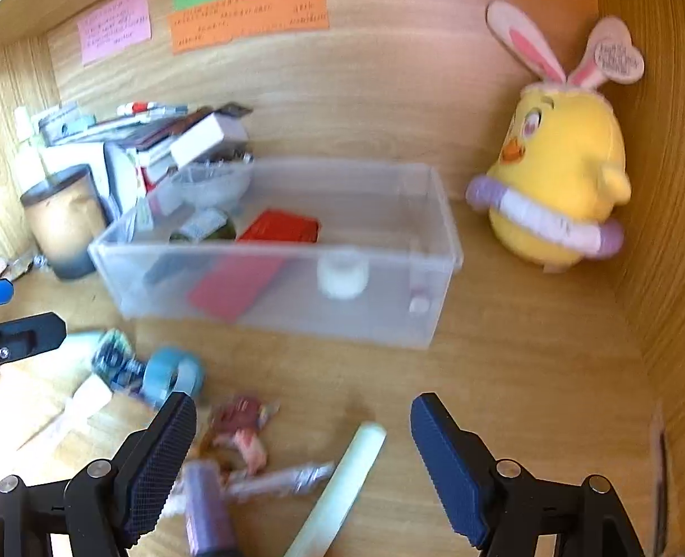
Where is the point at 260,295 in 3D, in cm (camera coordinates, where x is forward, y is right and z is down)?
(22.4, -5.3, 1.1)

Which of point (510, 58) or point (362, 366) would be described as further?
point (510, 58)

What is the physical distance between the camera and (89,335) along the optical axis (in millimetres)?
228

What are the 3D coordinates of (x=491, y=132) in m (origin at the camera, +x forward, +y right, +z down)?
(0.359, 0.180, -0.174)

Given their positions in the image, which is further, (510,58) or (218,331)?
(510,58)

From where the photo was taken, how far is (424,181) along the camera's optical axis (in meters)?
0.313

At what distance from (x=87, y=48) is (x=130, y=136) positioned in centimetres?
25.6

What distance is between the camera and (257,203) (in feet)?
1.162

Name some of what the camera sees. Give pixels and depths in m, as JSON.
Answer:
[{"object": "dark cap", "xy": [214, 549], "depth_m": 0.104}, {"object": "crumpled pink wrapper", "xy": [243, 428], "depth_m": 0.174}, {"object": "pale green stick", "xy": [327, 516], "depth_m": 0.133}]

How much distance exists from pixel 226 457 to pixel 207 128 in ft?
1.116

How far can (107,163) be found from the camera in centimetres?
30.7

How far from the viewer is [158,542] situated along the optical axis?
0.398 feet

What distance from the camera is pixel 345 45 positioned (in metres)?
0.333

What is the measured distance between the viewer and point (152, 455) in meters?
0.067

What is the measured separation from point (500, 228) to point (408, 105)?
18.0 centimetres

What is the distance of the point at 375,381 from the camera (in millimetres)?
212

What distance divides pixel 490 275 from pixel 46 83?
70.2 centimetres
